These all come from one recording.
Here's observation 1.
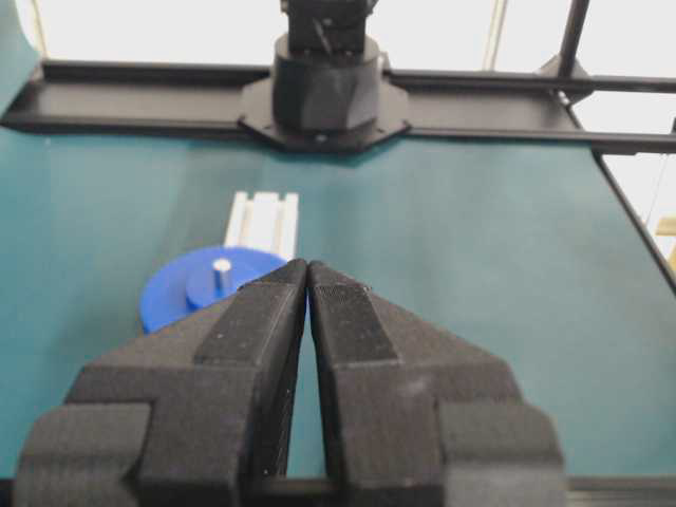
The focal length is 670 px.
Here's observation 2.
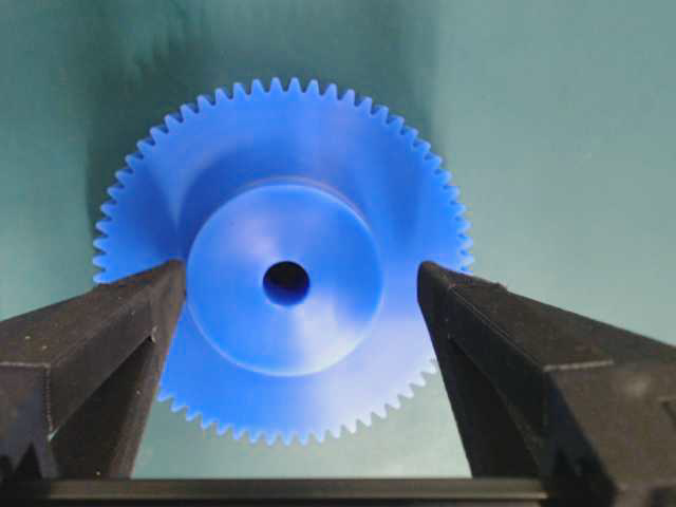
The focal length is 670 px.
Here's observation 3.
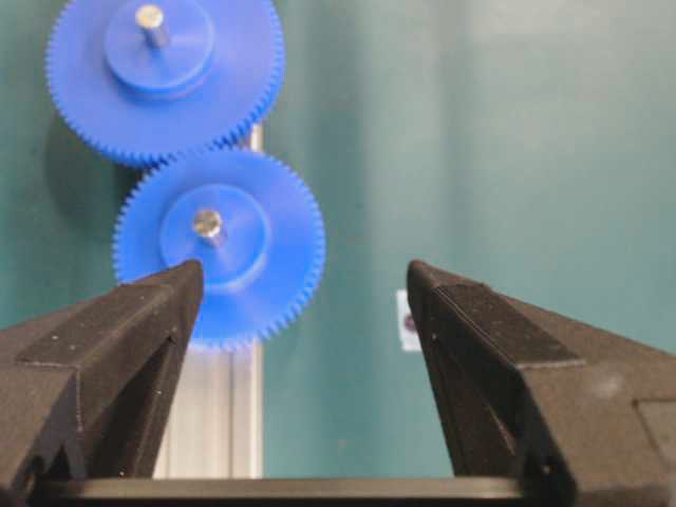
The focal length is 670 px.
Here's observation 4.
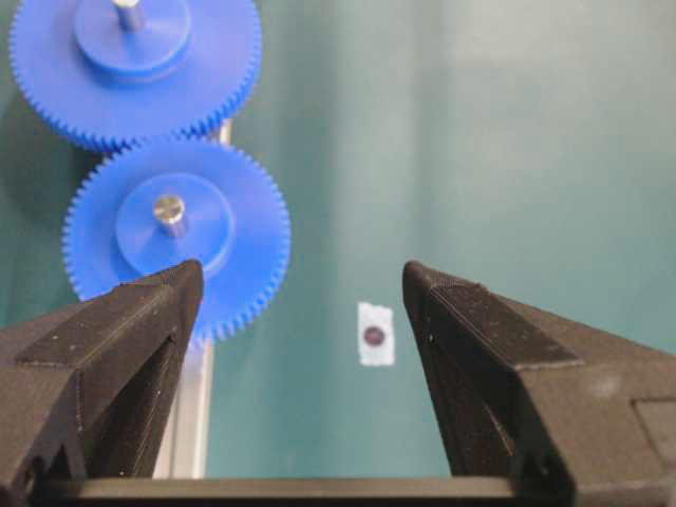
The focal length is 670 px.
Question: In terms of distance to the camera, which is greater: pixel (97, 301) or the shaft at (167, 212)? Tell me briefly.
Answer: I'd go with the shaft at (167, 212).

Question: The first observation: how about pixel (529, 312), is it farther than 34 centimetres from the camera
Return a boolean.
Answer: True

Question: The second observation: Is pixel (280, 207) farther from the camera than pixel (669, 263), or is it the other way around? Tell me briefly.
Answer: Pixel (669, 263) sits farther back.

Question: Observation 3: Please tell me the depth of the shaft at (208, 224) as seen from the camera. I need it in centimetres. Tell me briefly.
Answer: I'd say 29.6 centimetres.

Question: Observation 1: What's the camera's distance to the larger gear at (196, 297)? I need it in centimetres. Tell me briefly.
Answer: 46.6 centimetres.

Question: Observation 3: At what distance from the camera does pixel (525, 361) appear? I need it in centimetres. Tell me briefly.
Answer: Depth: 10.1 centimetres.

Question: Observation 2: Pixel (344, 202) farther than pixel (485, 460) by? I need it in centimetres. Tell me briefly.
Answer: The gap is 4.6 centimetres.

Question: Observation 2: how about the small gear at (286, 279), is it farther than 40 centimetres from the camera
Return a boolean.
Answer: False

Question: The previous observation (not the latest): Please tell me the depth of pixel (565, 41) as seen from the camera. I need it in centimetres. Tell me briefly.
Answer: Estimated at 43.4 centimetres.

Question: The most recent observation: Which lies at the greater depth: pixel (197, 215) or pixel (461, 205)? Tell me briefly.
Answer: Pixel (461, 205) is further away.

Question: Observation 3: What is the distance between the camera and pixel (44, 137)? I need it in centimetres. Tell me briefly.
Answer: 42.1 centimetres or so.

